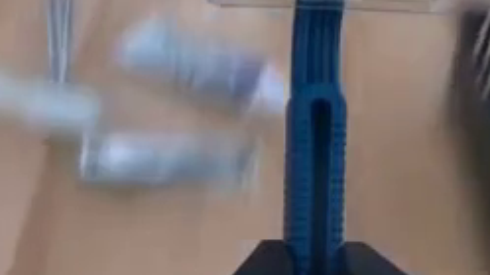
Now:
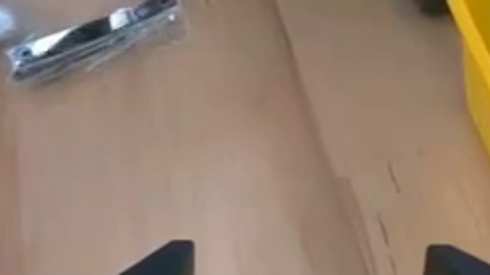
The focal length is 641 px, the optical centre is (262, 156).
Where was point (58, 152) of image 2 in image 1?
[89, 268]
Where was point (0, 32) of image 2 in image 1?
[78, 124]
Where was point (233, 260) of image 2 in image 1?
out of view
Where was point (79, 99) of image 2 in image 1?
[129, 221]
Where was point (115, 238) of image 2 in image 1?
out of view
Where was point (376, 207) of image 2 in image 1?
out of view
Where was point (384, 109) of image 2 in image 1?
out of view
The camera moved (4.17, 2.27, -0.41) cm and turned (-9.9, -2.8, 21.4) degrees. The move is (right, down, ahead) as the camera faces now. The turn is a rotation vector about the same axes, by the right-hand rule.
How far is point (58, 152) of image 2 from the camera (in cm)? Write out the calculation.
Same point in image 1: (89, 268)
Lens distortion: small
Corrected for the turn = (89, 268) rotated by (9.9, 2.8, -21.4) degrees = (156, 206)
Disparity in x = 156 - 58 = 98 px
Pixels from centre = 156 - 262 = -106 px
Depth = (focal length * move right - pixels from centre * move ahead) / disparity = (641 * 4.17 - (-106) * (-0.41)) / 98 = (2672.97 - 43.46) / 98 = 2629.51 / 98 = 26.8 cm
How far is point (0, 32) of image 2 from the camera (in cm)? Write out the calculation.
Same point in image 1: (78, 124)
Lens distortion: small
Corrected for the turn = (78, 124) rotated by (9.9, 2.8, -21.4) degrees = (89, 79)
Disparity in x = 89 - 0 = 89 px
Pixels from centre = 89 - 262 = -173 px
Depth = (focal length * move right - pixels from centre * move ahead) / disparity = (641 * 4.17 - (-173) * (-0.41)) / 89 = (2672.97 - 70.93) / 89 = 2602.04 / 89 = 29.2 cm
